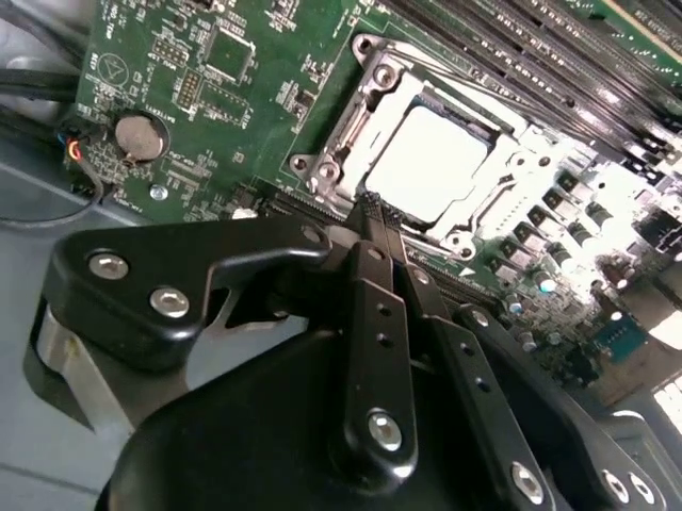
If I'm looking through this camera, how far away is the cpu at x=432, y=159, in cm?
I'd say 18.0 cm.
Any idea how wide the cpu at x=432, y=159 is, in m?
Probably around 0.042 m.
